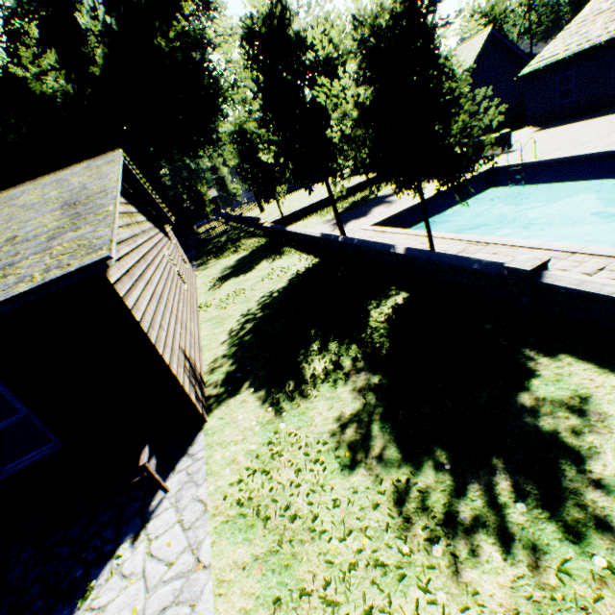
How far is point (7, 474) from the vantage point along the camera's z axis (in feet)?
16.4

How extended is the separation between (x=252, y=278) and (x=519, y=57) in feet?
112

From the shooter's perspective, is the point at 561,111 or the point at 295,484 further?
the point at 561,111

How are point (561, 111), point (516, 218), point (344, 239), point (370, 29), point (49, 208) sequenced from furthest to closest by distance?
point (561, 111) → point (516, 218) → point (344, 239) → point (370, 29) → point (49, 208)

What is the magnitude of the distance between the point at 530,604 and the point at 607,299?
3582mm

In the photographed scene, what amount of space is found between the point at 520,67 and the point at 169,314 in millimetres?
38782

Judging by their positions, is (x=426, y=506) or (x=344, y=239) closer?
(x=426, y=506)

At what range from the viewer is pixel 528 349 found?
4.59 metres

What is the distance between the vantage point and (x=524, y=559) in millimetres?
2664

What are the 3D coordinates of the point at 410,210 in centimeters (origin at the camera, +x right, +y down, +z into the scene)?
(503, -471, 1498)

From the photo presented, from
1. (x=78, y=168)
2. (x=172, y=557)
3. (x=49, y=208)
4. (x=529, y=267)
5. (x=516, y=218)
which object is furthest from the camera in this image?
(x=516, y=218)

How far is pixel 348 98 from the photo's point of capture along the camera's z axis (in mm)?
6219

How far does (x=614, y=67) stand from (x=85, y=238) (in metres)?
27.1

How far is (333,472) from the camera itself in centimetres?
405

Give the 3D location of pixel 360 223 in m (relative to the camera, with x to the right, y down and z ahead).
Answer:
(2.70, -4.25, 15.55)

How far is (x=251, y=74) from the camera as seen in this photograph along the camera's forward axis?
11.4 metres

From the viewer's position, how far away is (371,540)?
3.20 metres

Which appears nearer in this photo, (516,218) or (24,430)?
(24,430)

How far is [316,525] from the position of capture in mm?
3545

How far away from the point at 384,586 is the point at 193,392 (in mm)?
4408

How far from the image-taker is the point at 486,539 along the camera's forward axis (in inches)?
113

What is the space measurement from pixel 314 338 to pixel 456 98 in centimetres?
551

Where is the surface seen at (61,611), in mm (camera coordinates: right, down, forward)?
(-3007, 3711, 3752)
